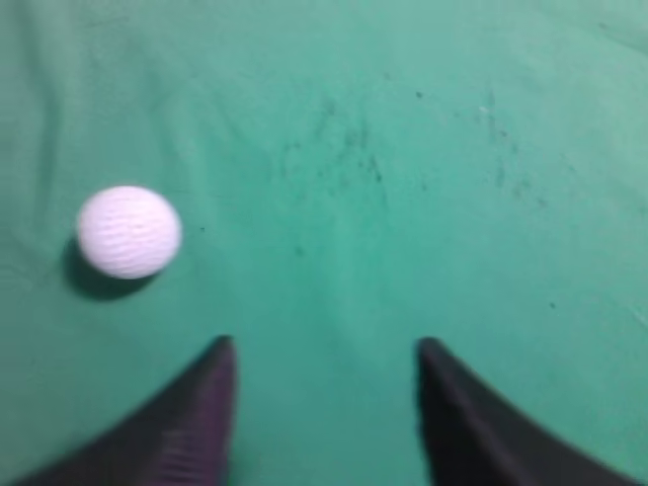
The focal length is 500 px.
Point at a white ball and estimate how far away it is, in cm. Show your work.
Position in the image: (129, 228)
Edge pixels: (129, 186), (129, 278)
Span in pixels = 278 - 186 = 92 px
Real span ~ 3.9 cm
Distance from the camera = focal length * real span / span in pixels = 500 * 3.9 / 92 = 21.2 cm
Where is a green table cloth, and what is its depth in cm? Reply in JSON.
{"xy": [388, 174], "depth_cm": 24.1}
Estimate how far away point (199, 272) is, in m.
0.242
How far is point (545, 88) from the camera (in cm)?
24.0
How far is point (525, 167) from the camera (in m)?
0.239
